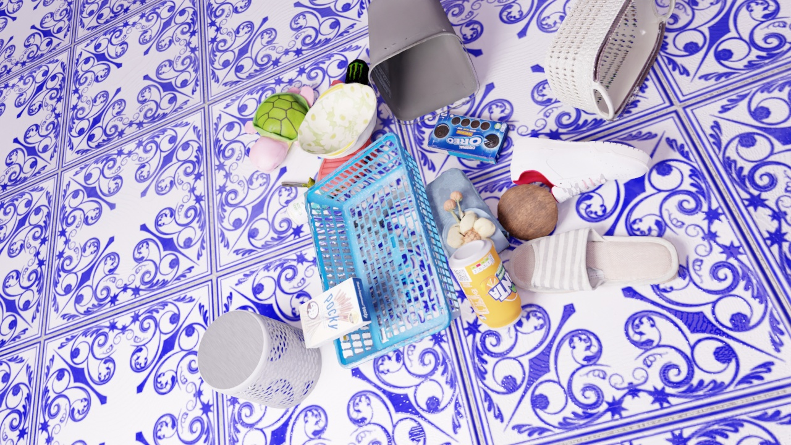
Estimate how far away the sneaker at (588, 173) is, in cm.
100.4
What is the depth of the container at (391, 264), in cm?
102.6
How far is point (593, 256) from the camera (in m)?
0.93
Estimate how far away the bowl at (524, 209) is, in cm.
101.0
